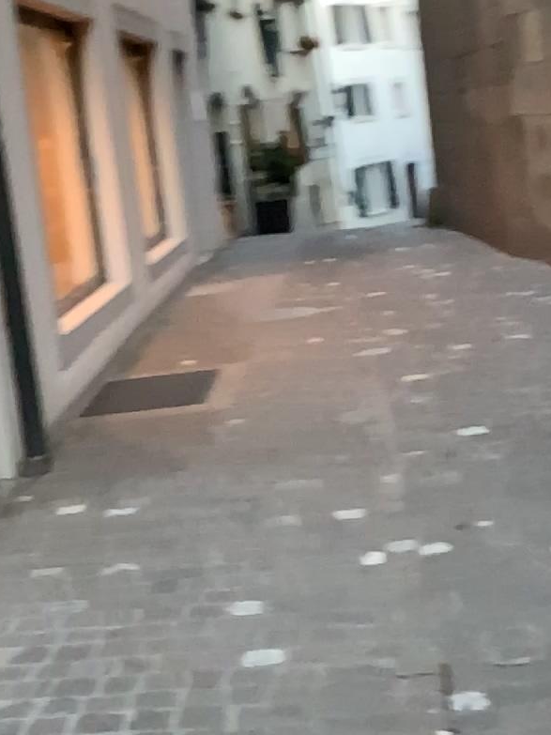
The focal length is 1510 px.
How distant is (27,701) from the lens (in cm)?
367

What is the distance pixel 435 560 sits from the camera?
172 inches

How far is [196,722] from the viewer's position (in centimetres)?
349

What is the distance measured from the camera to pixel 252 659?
12.5ft
